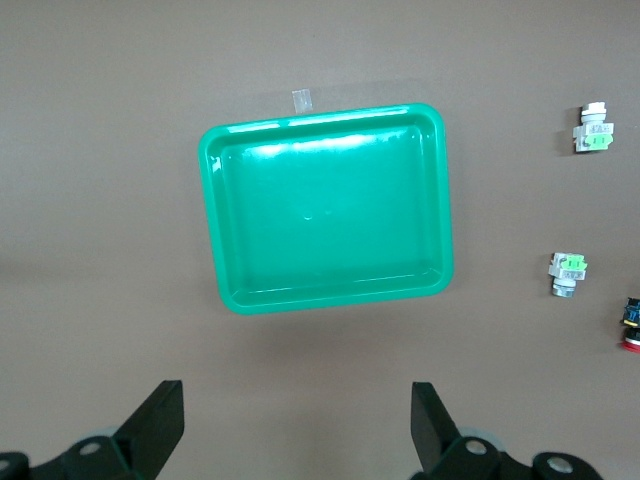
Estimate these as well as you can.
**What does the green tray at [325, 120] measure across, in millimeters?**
Approx. 329 mm.

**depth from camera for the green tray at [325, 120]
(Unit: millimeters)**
Approx. 519 mm.

